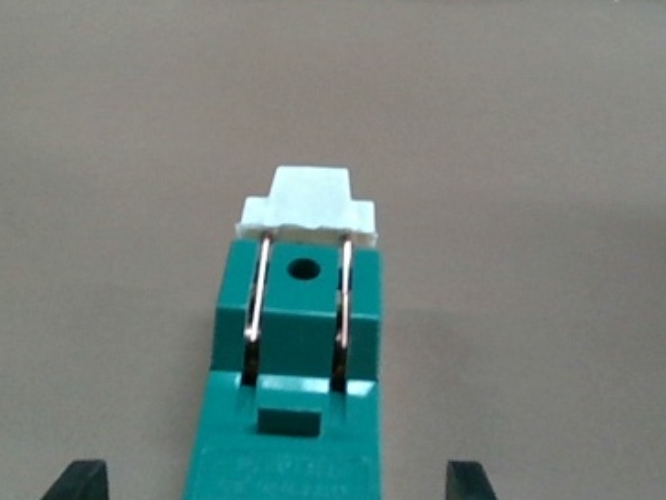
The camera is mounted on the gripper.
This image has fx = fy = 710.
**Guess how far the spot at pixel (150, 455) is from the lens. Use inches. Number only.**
7.6

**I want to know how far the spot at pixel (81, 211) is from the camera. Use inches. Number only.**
10.7

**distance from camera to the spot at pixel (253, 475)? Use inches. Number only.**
6.1

